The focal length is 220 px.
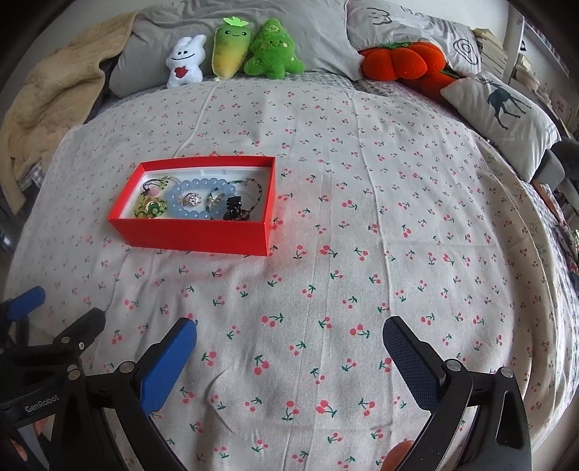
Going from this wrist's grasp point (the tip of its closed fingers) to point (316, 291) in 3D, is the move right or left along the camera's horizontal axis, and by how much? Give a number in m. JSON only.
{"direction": "right", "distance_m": 0.022}

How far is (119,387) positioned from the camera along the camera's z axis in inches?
1.90

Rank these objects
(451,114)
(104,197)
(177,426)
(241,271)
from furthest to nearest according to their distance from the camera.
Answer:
(451,114), (104,197), (241,271), (177,426)

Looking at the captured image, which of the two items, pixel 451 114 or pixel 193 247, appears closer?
pixel 193 247

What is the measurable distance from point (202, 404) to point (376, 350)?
0.159m

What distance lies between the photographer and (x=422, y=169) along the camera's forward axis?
315 millimetres

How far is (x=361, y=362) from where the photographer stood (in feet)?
0.566

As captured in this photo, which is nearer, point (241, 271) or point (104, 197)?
point (241, 271)

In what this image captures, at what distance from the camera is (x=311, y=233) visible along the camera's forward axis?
240 mm

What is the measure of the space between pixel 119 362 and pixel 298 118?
438 millimetres

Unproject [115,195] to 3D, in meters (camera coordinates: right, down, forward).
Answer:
(-0.269, -0.091, 0.255)

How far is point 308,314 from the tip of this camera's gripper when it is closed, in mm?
67

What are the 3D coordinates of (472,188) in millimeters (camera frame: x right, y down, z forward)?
(339, -123, 301)

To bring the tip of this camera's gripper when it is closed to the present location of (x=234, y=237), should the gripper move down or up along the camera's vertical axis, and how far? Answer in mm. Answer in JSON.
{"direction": "up", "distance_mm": 52}

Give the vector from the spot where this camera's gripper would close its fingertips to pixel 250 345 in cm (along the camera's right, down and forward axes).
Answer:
(-3.6, 4.2, 5.1)

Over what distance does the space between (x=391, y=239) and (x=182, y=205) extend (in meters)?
0.235

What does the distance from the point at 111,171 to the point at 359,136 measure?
0.447m

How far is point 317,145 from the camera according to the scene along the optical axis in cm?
32.4

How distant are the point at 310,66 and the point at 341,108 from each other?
350 mm

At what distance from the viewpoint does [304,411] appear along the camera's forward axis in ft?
0.478

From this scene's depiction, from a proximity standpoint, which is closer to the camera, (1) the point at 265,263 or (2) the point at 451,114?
(1) the point at 265,263

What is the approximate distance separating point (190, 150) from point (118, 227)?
0.174m

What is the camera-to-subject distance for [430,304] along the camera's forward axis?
0.200 metres

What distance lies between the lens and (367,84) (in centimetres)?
53.4

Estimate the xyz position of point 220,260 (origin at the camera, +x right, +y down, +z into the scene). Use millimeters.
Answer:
(-72, 5, 221)

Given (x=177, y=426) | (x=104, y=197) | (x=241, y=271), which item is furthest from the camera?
(x=104, y=197)

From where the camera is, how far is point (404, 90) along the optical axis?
504 millimetres
